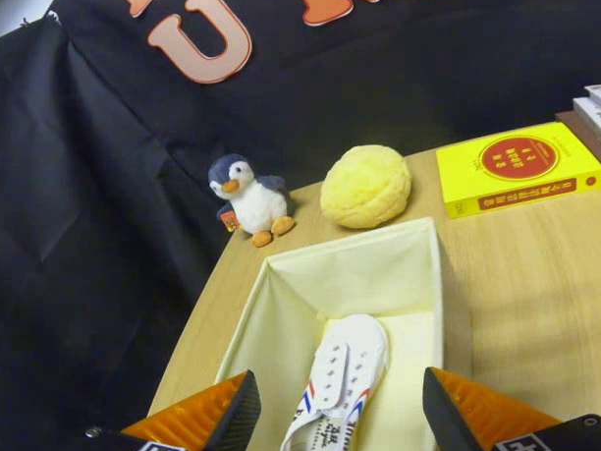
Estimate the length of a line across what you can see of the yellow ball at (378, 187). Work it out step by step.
True size: about 14.9 cm
Opposite edges: (321, 187), (410, 187)
Size in pixels = 410 - 321 = 89 px
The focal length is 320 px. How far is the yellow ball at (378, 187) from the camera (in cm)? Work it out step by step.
Depth = focal length * true size / size in pixels = 320 * 14.9 / 89 = 53.6 cm
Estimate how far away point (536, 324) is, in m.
0.30
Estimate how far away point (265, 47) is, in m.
0.63
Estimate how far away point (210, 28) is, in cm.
60.1
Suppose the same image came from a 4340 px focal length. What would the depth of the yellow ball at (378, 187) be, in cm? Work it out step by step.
Depth = focal length * true size / size in pixels = 4340 * 14.9 / 89 = 726.6 cm
